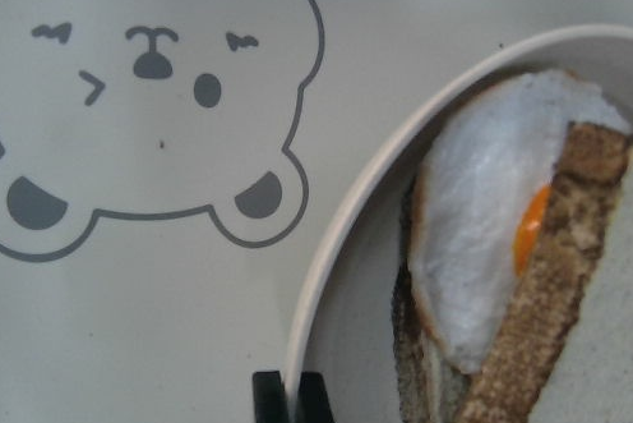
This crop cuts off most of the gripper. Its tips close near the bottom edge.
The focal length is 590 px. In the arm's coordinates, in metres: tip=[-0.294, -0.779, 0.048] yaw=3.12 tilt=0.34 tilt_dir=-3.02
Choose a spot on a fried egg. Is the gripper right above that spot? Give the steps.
Fried egg: pixel (479, 235)
Going straight down, the gripper lands at: (234, 360)
Error right in the picture ≈ 0.051 m
Error up in the picture ≈ 0.046 m
Picture right, in the arm's axes = (cos(yaw), sin(yaw)) = (cos(3.12), sin(3.12)) = (-1.000, 0.022)
Picture up, in the arm's axes = (-sin(yaw), cos(yaw)) = (-0.022, -1.000)
Move = error right × picture right + error up × picture up = 0.051 × (-1.000, 0.022) + 0.046 × (-0.022, -1.000) = (-0.052, -0.045) m
Target = tip + move = (-0.294, -0.779) + (-0.052, -0.045) = (-0.346, -0.824) m
Length of the move = √((-0.052)² + (-0.045)²) = 0.069 m
Lined up (within 0.02 m)? 0.069 ≥ 0.02, so no
